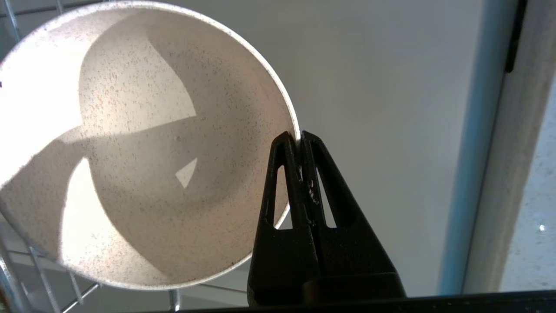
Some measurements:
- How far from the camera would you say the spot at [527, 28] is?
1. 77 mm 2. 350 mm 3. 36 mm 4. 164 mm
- 4
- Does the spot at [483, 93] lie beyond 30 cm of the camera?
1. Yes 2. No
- 2
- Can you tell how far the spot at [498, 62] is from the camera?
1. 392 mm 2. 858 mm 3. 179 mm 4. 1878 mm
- 3
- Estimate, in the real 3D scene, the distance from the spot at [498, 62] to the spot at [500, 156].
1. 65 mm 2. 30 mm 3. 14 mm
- 1
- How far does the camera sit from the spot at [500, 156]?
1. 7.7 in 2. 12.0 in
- 1
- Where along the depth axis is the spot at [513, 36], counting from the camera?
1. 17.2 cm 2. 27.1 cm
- 1
